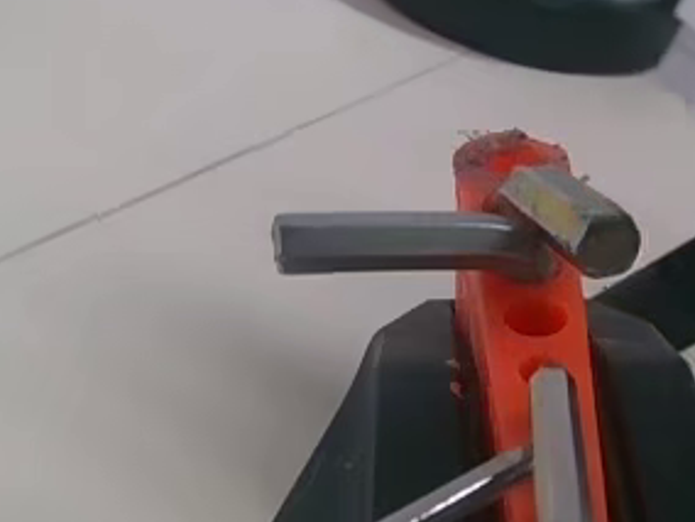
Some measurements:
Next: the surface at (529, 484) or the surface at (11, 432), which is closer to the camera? The surface at (529, 484).
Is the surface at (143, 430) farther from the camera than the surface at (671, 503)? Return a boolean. True
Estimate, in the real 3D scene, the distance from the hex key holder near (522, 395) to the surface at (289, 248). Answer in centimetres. 2.1 cm.
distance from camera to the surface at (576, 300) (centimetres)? 7.4 cm.
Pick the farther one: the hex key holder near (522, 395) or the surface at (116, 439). The surface at (116, 439).
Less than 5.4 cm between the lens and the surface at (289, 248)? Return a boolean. False
